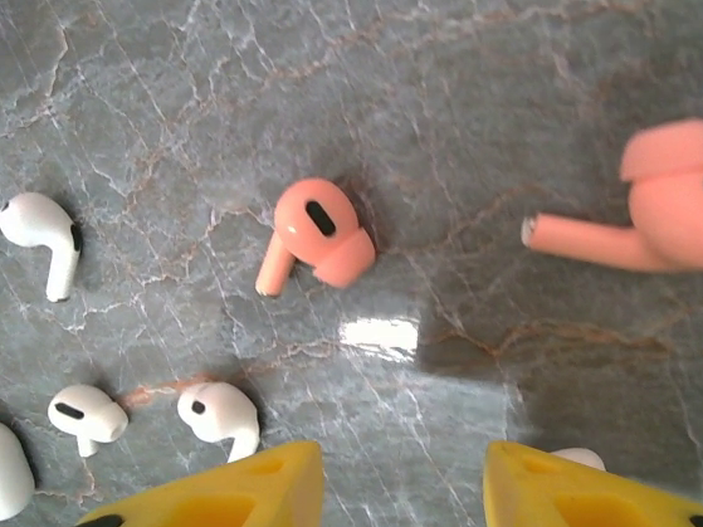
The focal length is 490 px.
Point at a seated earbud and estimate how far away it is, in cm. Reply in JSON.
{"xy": [83, 413], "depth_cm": 15.3}
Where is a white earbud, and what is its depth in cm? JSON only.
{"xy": [33, 219], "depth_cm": 13.2}
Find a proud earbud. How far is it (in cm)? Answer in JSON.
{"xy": [694, 218], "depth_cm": 6.4}
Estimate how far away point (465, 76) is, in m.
0.084
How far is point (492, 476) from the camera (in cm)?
8.7
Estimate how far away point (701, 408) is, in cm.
8.5
